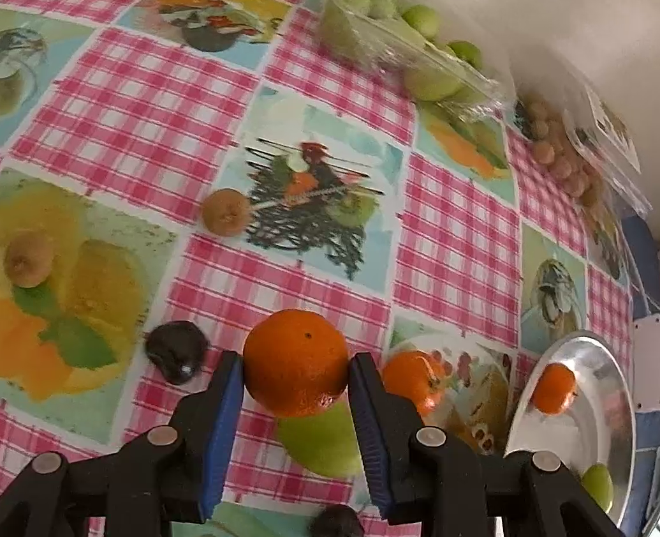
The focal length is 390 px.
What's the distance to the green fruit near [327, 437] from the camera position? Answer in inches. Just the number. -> 6.3
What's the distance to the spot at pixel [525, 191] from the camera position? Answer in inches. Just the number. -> 13.2
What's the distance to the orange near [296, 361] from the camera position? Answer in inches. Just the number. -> 4.5
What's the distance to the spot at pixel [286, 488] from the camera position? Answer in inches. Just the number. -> 6.9
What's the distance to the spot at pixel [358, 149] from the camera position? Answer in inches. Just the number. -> 10.3
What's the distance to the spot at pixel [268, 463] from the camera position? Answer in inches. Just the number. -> 6.9
